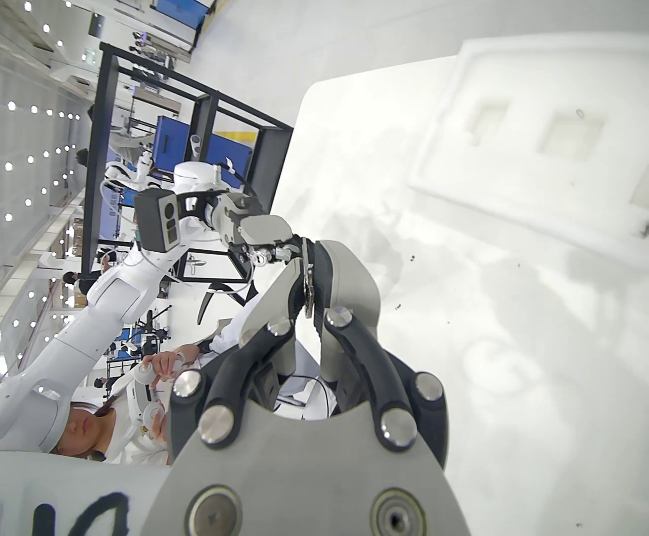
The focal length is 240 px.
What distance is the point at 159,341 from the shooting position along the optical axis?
4.66m

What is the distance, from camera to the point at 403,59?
44.32 inches

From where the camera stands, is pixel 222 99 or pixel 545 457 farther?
pixel 222 99

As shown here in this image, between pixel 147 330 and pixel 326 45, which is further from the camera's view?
pixel 147 330

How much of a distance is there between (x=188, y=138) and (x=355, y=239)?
1.09m

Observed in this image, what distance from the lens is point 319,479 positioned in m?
0.05

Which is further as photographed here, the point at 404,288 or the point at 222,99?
the point at 222,99

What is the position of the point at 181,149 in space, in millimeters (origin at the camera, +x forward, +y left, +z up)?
(1849, 1022, 864)

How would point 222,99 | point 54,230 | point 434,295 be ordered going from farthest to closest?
1. point 54,230
2. point 222,99
3. point 434,295

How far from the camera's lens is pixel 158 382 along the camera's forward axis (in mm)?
848

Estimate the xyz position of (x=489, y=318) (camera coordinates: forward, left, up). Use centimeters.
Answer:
(29.2, -22.1, -7.3)

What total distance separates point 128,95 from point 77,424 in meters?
5.80

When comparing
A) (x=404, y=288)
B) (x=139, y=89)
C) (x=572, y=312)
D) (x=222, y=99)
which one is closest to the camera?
(x=572, y=312)

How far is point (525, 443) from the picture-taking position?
0.25 meters

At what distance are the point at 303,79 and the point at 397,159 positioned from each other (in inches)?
73.44

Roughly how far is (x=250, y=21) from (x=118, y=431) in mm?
4118

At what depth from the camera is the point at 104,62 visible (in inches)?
27.21

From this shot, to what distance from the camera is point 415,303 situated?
0.37m

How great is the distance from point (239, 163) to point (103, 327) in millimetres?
2097

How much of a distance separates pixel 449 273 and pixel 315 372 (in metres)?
0.58

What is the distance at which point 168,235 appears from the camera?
0.28 m

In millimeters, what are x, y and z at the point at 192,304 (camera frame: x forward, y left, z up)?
(3775, 1882, -680)

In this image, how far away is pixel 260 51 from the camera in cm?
248.6
